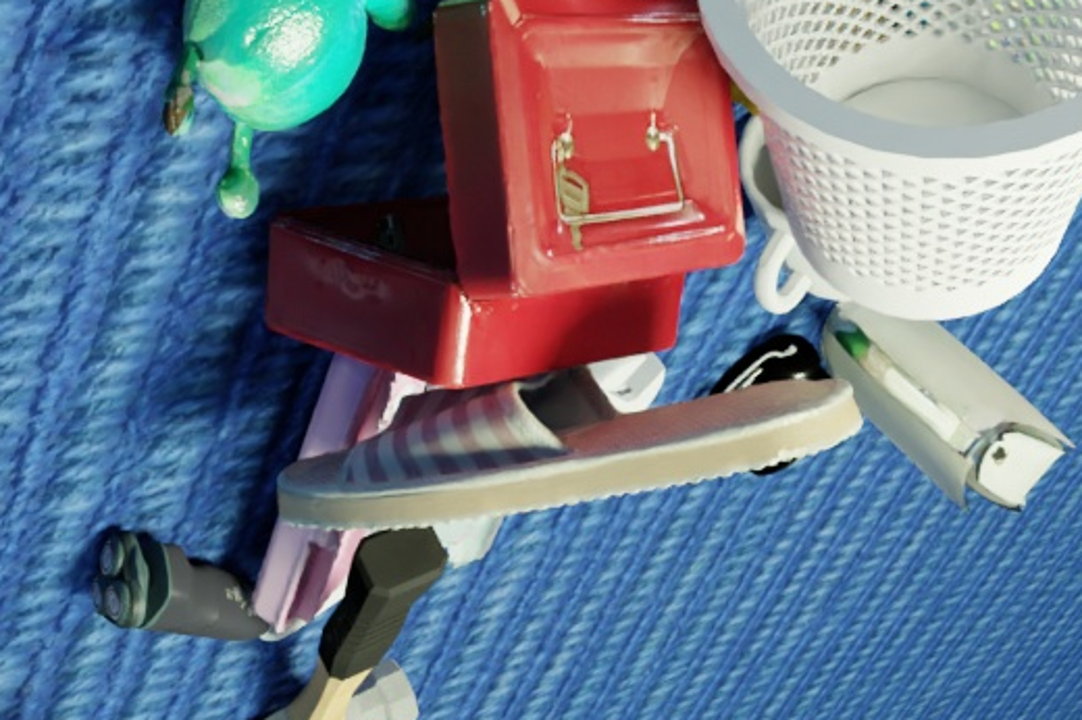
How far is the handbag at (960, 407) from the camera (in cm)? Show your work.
Opposite edges: (833, 309), (1031, 491)
Real size ≈ 16.7 cm
Size in the image = √((1031 − 833)² + (491 − 309)²) = 269 px
Focal length ≈ 1910 px
Distance = focal length × real size ÷ size in the image = 1910 × 16.7 ÷ 269 = 118.6 cm
